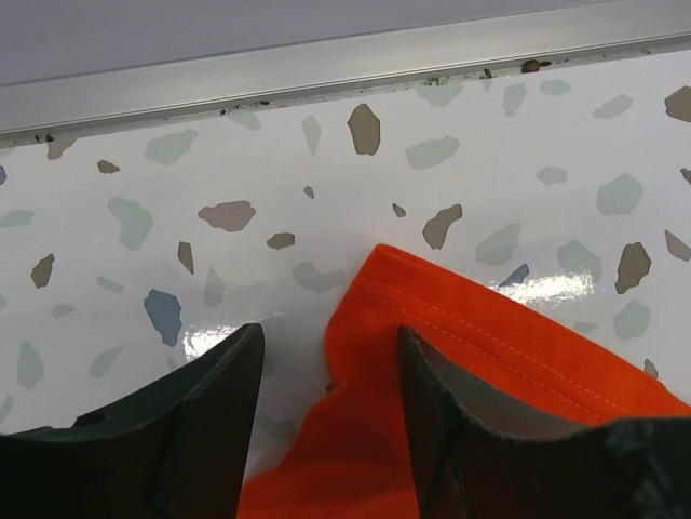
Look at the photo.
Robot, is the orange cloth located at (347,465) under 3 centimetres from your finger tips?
No
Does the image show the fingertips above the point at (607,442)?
Yes
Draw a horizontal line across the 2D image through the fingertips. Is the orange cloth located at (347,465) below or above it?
Below
